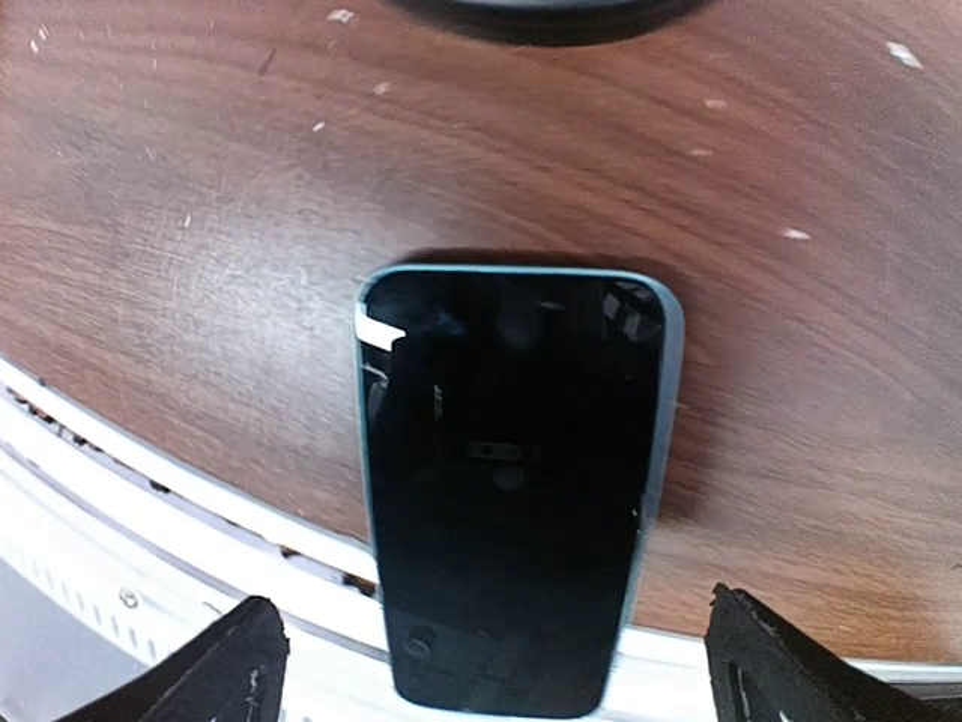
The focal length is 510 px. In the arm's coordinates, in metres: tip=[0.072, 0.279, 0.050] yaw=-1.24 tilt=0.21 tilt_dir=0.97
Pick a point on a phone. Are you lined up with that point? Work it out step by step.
Phone: pixel (519, 387)
Where the gripper would land: (513, 538)
Offset right in the picture ≈ 0.002 m
Offset up in the picture ≈ 0.042 m
Picture right, in the arm's axes = (cos(yaw), sin(yaw)) = (cos(-1.24), sin(-1.24)) = (0.325, -0.946)
Picture up, in the arm's axes = (-sin(yaw), cos(yaw)) = (0.946, 0.325)
Move = offset right · picture right + offset up · picture up = 0.002 · (0.325, -0.946) + 0.042 · (0.946, 0.325) = (0.040, 0.012) m
Target = tip + move = (0.072, 0.279) + (0.040, 0.012) = (0.112, 0.291) m
Length of the move = √(0.040² + 0.012²) = 0.042 m
Lined up (within 0.02 m)? 0.042 ≥ 0.02, so no
